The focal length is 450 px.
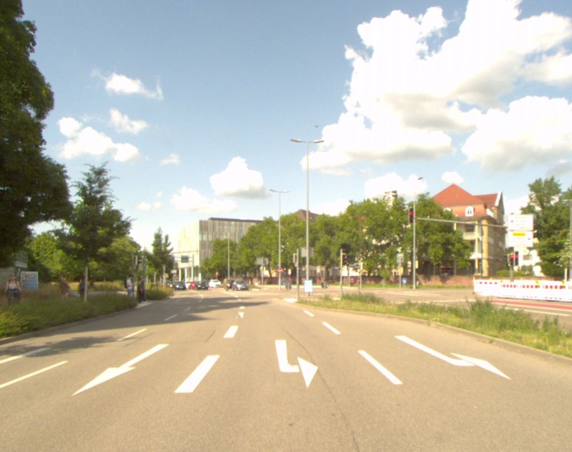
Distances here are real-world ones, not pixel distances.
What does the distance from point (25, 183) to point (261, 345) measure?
17058 millimetres

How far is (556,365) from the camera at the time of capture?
721cm

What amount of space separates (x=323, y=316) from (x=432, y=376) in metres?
11.2

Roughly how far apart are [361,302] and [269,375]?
15.1 metres

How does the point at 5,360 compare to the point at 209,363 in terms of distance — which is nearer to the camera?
the point at 209,363

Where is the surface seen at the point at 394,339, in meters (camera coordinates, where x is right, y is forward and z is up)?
(2.83, 11.30, -2.99)

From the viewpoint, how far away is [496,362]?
820 centimetres

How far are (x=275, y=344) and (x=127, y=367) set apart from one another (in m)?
3.82

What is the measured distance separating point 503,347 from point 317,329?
19.5ft

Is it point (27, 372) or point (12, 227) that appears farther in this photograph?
point (12, 227)

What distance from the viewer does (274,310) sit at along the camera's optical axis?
2245cm

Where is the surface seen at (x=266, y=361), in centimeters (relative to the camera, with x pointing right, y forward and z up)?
(-39, 895, -281)

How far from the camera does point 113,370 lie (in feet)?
27.9

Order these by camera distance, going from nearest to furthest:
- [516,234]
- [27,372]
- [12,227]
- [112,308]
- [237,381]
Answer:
1. [237,381]
2. [27,372]
3. [112,308]
4. [12,227]
5. [516,234]

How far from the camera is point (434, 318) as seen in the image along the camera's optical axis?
13.8 metres

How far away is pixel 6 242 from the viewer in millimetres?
23971

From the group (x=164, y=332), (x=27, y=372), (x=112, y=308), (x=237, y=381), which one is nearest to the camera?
(x=237, y=381)

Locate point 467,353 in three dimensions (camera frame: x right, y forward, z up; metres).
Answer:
(3.86, 9.14, -2.72)

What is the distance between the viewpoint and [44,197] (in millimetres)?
22615

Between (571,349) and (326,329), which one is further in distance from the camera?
(326,329)

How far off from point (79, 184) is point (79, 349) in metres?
11.1

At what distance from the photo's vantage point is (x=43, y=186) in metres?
21.9

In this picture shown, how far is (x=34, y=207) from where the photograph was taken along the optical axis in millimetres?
22864
